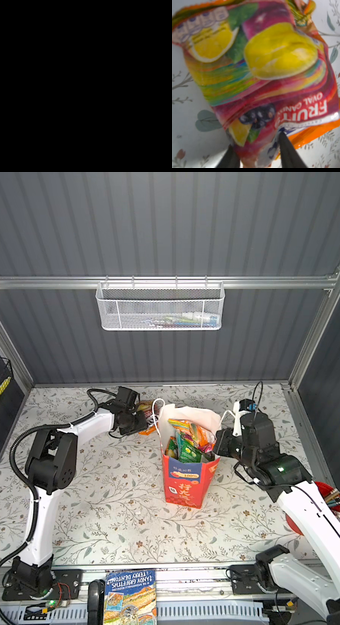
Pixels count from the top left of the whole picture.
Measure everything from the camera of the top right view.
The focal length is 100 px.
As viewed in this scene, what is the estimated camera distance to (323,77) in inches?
2.57

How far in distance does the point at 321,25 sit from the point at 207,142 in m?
0.190

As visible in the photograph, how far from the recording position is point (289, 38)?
0.060 m

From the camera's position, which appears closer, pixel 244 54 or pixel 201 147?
pixel 244 54

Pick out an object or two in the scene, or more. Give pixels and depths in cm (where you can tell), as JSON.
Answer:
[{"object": "multicolour fruit-candy snack packet", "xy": [271, 65], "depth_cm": 5.9}, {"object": "orange packet", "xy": [330, 127]}]

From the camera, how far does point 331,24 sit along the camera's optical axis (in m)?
0.136

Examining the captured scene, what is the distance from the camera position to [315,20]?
0.408ft

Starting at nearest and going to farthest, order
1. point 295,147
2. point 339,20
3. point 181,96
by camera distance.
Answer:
point 181,96 < point 295,147 < point 339,20

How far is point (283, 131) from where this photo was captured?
3.20 inches

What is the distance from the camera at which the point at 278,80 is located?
0.062 metres

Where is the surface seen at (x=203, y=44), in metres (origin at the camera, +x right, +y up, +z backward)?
(-0.033, 0.023, -0.061)

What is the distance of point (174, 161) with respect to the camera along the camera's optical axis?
0.082 metres

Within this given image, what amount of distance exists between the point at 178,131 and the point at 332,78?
13.1cm

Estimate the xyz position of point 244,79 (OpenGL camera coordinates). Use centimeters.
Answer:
(-0.7, 0.3, -6.2)

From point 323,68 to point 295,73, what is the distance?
0.024m

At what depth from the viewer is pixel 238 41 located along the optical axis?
0.196ft

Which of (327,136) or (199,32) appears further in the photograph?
(327,136)

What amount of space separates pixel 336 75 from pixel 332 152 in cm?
11.9
